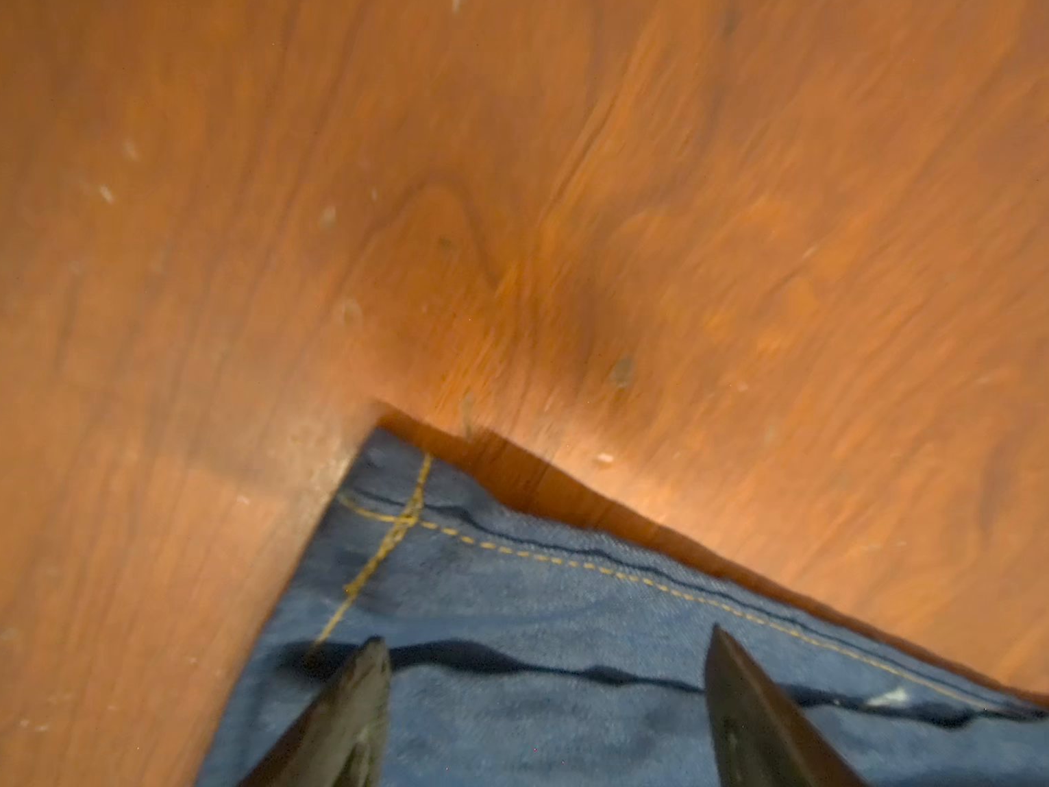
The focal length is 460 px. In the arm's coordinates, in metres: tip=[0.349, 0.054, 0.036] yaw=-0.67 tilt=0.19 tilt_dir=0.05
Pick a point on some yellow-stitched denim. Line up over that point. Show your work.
Yellow-stitched denim: pixel (509, 606)
Spot straight below the gripper: (533, 569)
Error right in the image ≈ -0.007 m
Error up in the image ≈ -0.011 m
Image right, in the arm's axes = (cos(yaw), sin(yaw)) = (cos(-0.67), sin(-0.67)) = (0.784, -0.621)
Image up, in the arm's axes = (-sin(yaw), cos(yaw)) = (0.621, 0.784)
Move = error right * image right + error up * image up = -0.007 * (0.784, -0.621) + (-0.011) * (0.621, 0.784) = (-0.012, -0.004) m
New position = tip + move = (0.349, 0.054) + (-0.012, -0.004) = (0.337, 0.050) m
Distance to move = sqrt((-0.012)^2 + (-0.004)^2) = 0.013 m
Lined up to begin with (within 0.02 m)? 0.013 < 0.02, so yes
